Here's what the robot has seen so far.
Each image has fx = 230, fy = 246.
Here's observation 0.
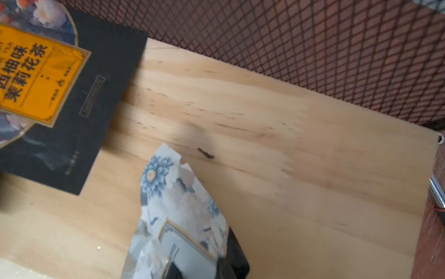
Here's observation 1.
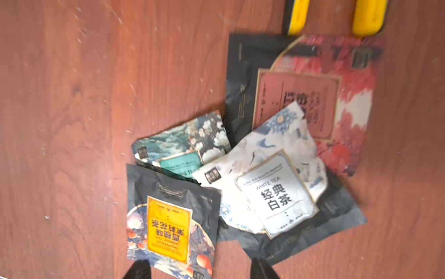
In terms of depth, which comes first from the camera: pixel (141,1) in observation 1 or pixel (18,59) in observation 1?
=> Pixel (141,1) in observation 1.
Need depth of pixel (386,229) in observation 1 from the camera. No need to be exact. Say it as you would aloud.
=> One hundred fifty-two millimetres.
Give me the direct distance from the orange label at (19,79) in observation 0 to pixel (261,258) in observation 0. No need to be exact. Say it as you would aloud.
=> One hundred thirty-one millimetres.
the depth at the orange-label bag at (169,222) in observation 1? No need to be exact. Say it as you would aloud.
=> One hundred sixty-five millimetres.
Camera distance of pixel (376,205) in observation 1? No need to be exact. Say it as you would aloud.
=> One hundred fifty millimetres.
